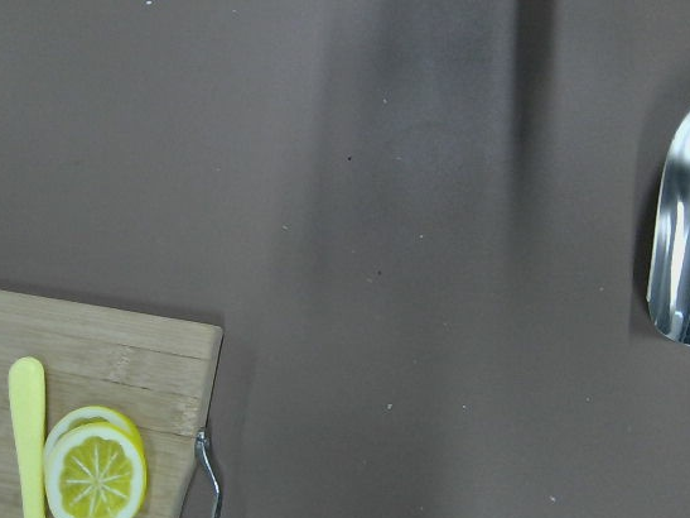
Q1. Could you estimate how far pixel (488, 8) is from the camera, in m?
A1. Roughly 0.380 m

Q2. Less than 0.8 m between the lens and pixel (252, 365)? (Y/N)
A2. Y

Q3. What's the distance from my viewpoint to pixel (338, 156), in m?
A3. Roughly 0.375 m

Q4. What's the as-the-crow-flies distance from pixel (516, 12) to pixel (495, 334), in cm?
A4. Roughly 20.8 cm

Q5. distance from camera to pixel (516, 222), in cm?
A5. Roughly 35.4 cm

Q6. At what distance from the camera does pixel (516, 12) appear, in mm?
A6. Roughly 377 mm

